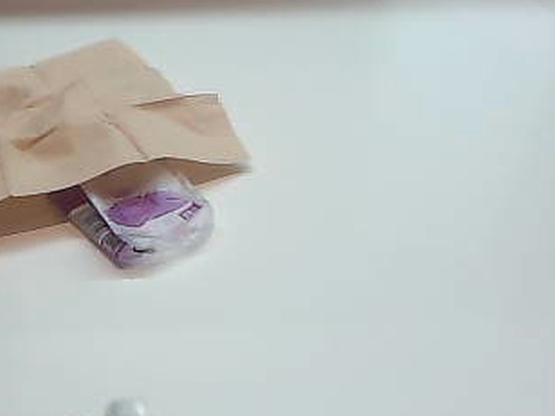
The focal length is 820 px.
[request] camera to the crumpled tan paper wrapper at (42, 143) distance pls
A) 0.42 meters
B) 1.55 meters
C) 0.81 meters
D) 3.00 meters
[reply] A
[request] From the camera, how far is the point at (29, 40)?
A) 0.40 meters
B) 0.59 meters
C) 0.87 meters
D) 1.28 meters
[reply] B
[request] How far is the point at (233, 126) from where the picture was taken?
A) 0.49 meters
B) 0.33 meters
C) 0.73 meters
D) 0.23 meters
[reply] A
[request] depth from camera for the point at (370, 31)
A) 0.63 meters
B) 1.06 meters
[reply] A
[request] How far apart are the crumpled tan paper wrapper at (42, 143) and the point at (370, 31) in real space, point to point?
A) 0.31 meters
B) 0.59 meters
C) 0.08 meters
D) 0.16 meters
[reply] A
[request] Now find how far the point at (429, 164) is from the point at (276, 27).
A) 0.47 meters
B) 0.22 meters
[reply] B
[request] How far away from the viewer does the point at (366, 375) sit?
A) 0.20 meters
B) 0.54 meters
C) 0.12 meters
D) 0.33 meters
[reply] D
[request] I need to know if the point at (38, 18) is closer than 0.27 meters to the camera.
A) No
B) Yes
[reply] A
